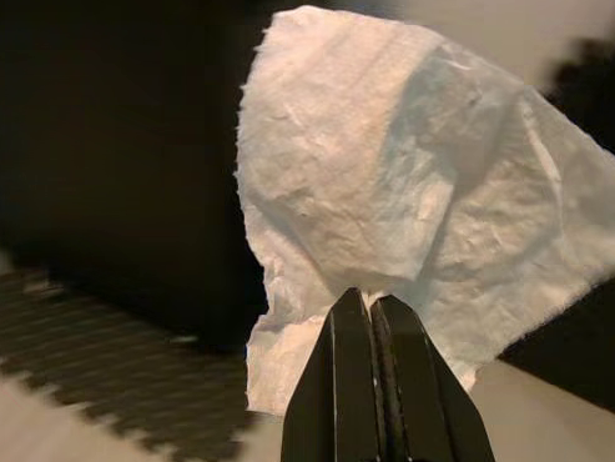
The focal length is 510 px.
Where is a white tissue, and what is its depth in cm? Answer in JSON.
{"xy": [408, 172], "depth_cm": 10.6}
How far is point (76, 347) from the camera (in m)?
0.879
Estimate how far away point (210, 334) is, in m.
0.875
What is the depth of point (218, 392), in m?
0.882
